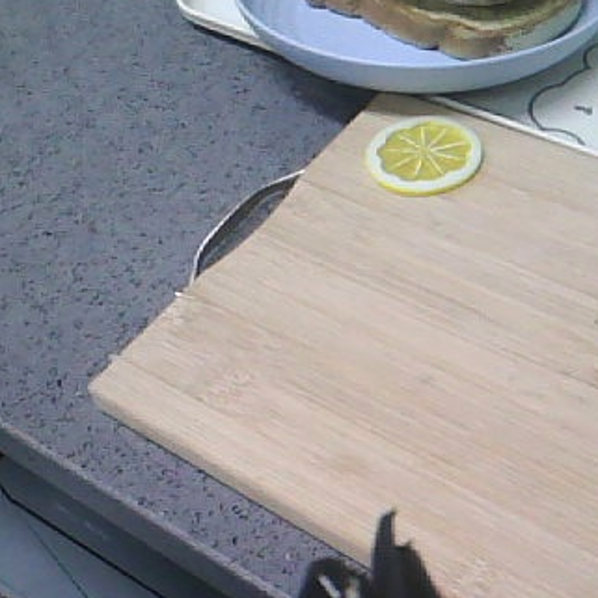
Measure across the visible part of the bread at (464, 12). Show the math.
Actual size ≈ 13.7 cm
Endpoints: (337, 11), (578, 13)
Apparent size = √((578 - 337)² + (13 - 11)²) = 241 px
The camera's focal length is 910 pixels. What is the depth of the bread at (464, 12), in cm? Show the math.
Depth = focal length · actual size / apparent size = 910 · 13.7 / 241 = 51.7 cm
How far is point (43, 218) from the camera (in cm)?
48.9
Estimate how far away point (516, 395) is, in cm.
37.4
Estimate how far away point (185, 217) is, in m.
0.481
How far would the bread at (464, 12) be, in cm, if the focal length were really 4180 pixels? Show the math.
Depth = focal length · actual size / apparent size = 4180 · 13.7 / 241 = 237.6 cm
